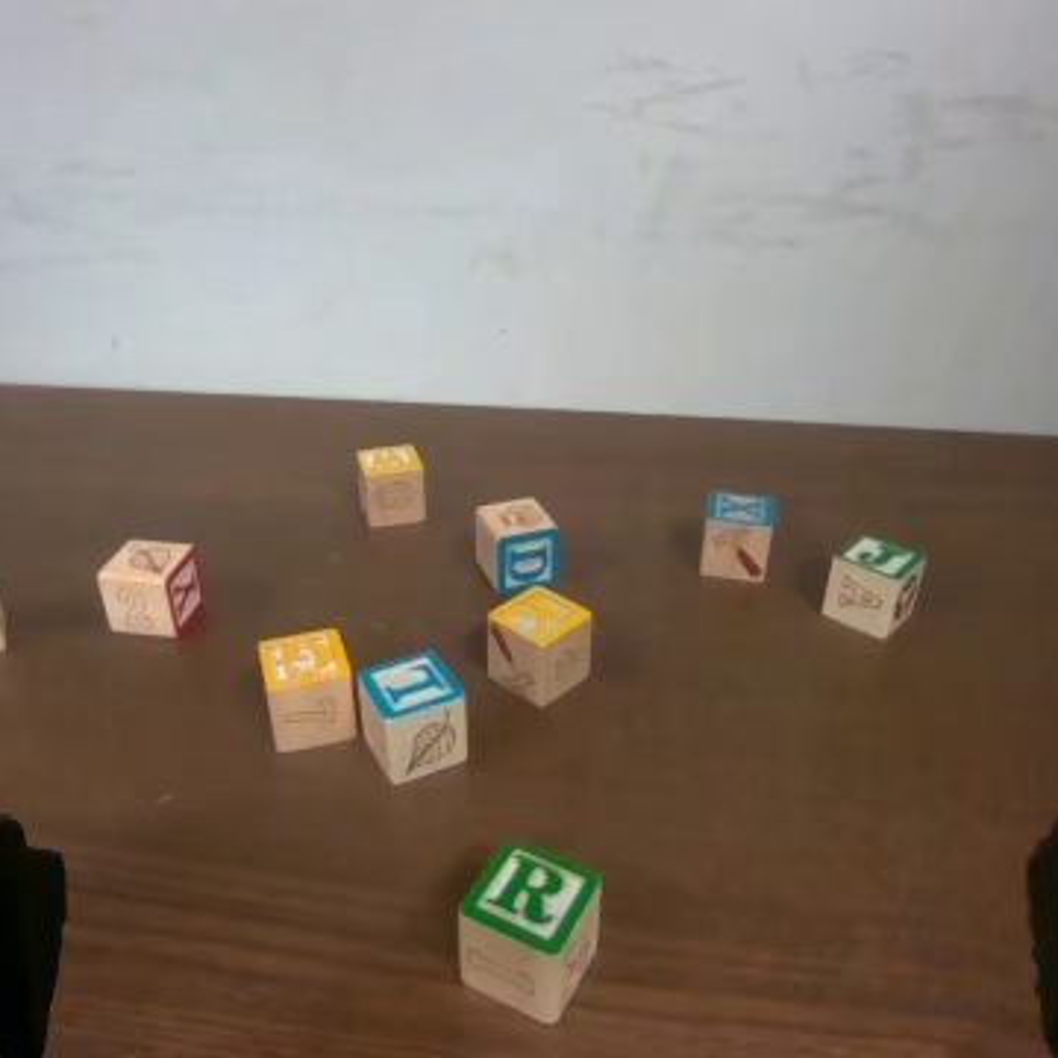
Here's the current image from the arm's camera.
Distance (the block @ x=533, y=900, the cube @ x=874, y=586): 22 centimetres
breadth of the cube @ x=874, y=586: 4 centimetres
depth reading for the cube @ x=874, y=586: 41 centimetres
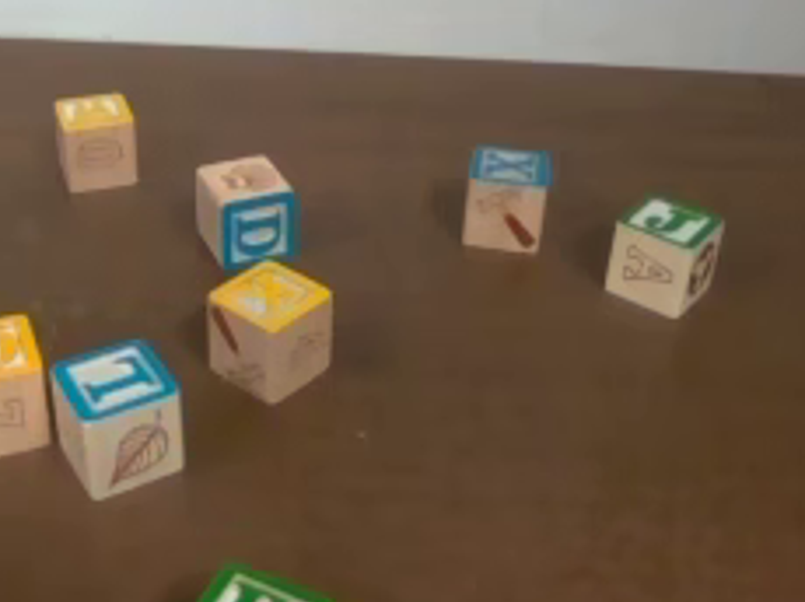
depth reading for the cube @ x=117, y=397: 33 centimetres
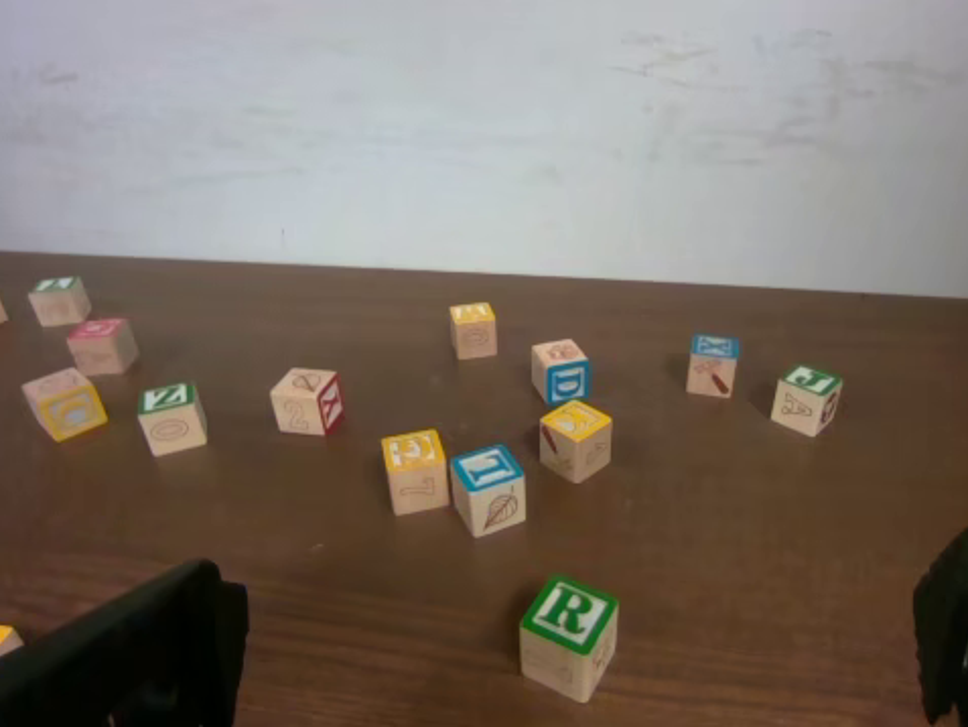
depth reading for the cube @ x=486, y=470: 34 centimetres
